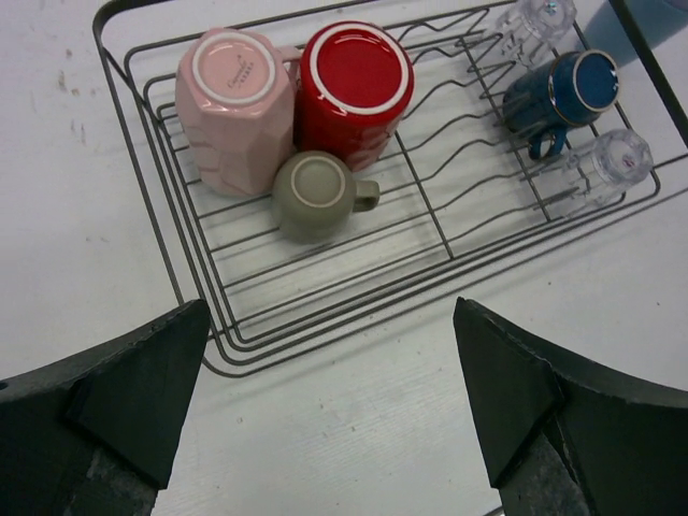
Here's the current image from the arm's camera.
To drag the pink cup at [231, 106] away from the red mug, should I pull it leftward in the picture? Yes.
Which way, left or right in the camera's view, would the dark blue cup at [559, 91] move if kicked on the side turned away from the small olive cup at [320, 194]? Left.
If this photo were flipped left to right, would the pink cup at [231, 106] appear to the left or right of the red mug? Right.
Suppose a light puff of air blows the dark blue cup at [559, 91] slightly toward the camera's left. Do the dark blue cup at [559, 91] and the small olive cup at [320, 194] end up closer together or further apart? Closer together.
